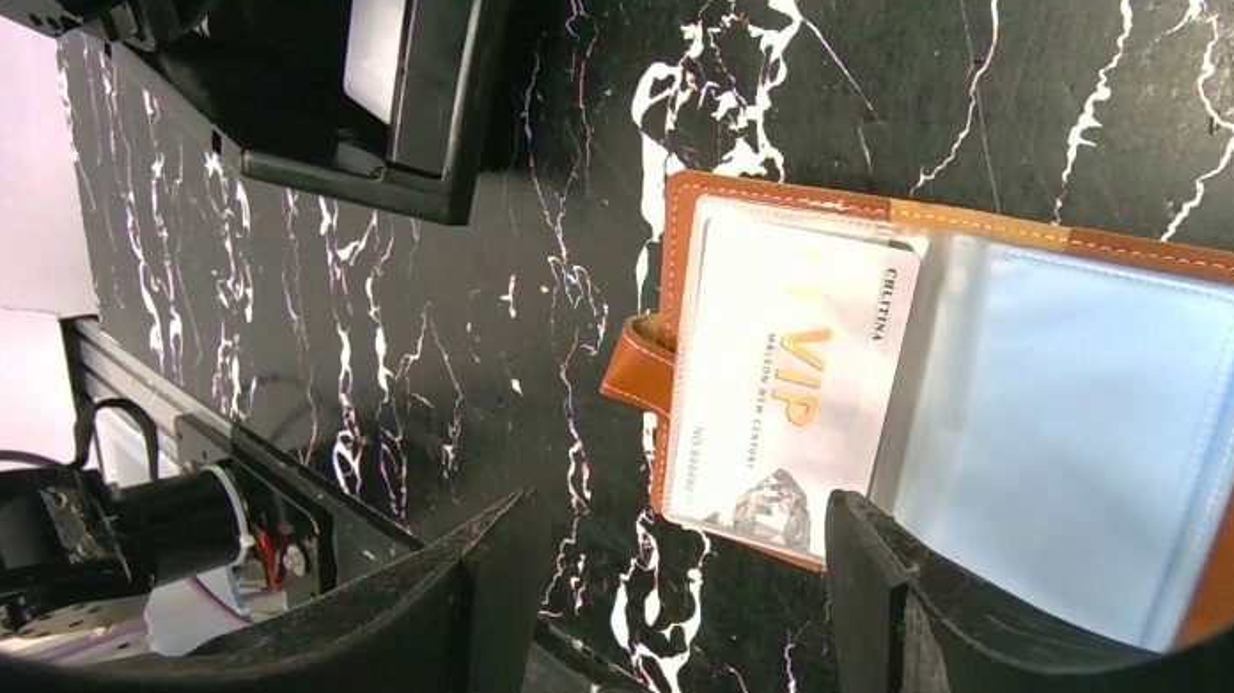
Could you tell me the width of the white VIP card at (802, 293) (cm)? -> 5.7 cm
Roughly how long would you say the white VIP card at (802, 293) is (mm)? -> 88 mm
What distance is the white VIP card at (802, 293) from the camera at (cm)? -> 19.1 cm
